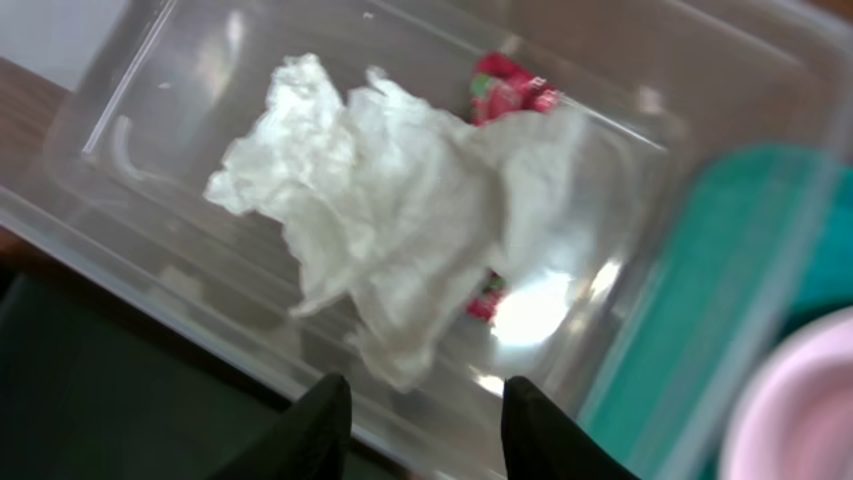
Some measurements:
claw tip to the round pale pink plate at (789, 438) distance (centimeters) = 22.6
